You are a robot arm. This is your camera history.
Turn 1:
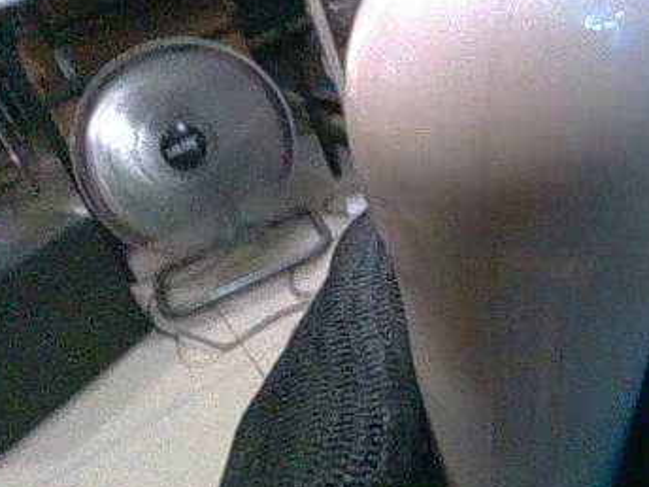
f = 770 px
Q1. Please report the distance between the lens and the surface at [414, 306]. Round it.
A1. 2 inches or so.

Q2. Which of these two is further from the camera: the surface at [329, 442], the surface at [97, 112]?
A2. The surface at [97, 112] is the farther one.

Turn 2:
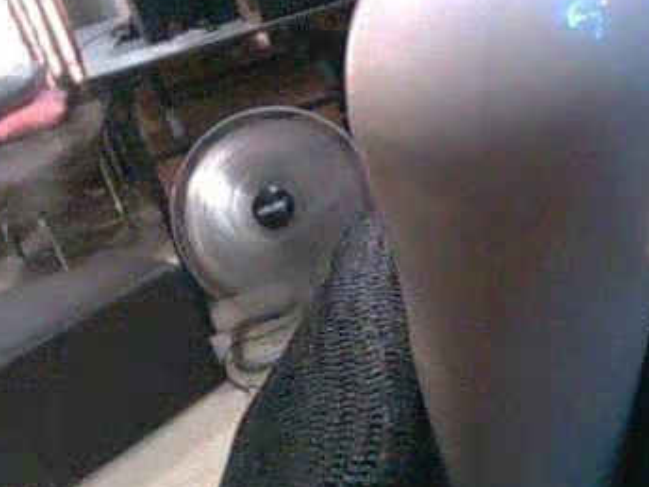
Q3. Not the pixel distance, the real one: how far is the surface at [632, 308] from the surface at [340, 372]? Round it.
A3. Best guess: 1 inch.

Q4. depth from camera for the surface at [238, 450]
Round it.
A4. 3 inches from the camera.

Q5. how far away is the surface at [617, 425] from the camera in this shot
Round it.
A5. The surface at [617, 425] sits about 2 inches away.

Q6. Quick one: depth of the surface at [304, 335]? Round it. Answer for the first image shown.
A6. Roughly 3 inches.

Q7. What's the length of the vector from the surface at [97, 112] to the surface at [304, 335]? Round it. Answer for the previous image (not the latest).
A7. Roughly 57 inches.

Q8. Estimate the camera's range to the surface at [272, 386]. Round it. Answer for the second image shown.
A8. Close to 3 inches.

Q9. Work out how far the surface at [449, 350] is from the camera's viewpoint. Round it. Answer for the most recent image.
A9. That's 2 inches.

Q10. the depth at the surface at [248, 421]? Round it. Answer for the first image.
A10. Depth: 3 inches.

